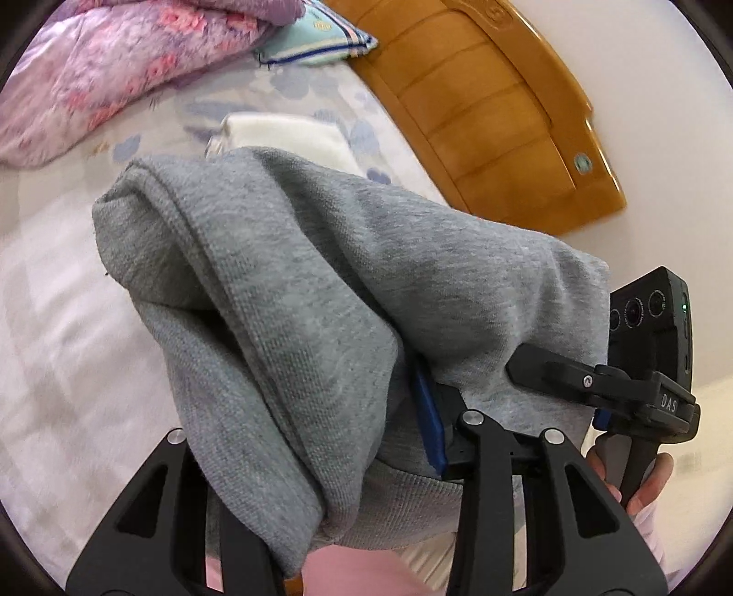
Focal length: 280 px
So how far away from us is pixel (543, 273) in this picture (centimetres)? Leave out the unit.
11
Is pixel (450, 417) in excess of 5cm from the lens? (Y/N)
Y
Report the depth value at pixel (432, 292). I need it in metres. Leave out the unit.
0.10
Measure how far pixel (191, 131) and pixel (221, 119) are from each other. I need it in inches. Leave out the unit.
3
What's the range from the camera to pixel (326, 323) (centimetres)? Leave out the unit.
8
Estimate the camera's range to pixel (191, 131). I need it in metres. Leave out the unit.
0.43
